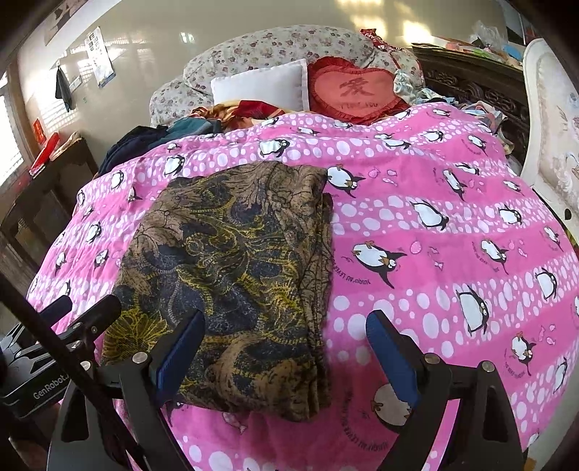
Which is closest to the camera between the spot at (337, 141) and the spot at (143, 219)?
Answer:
spot at (143, 219)
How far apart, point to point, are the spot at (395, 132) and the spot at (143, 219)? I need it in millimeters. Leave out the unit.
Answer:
552
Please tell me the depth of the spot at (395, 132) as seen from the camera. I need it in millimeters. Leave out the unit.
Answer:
444
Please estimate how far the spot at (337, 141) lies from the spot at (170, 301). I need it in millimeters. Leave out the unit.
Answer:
291
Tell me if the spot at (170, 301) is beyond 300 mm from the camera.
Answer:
nope
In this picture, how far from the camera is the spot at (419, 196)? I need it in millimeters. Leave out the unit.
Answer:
251
